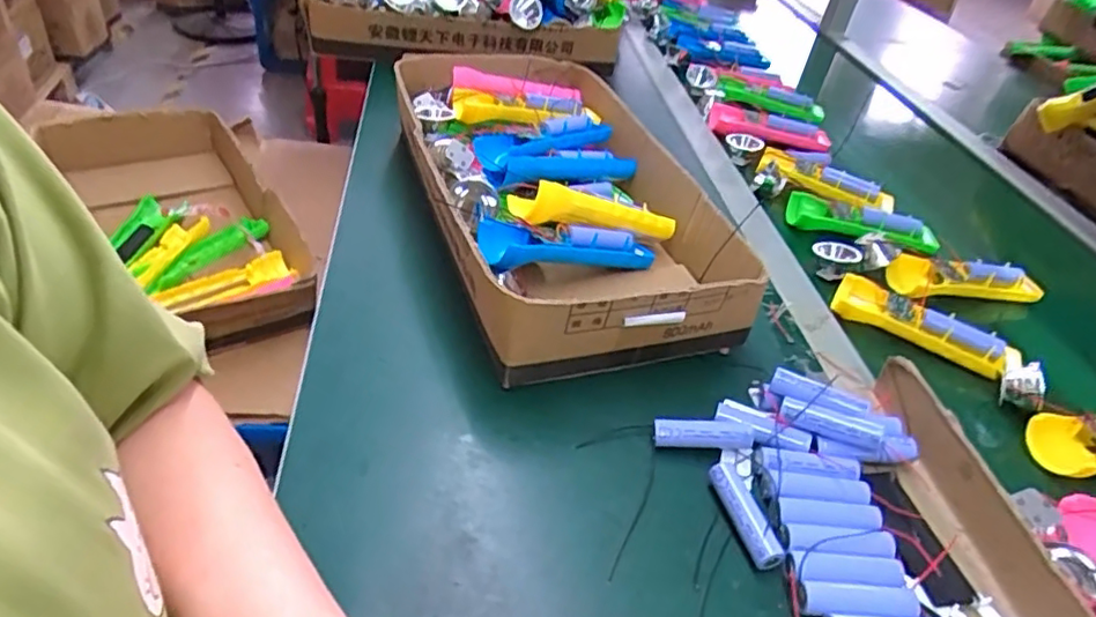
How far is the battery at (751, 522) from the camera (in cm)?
41.0
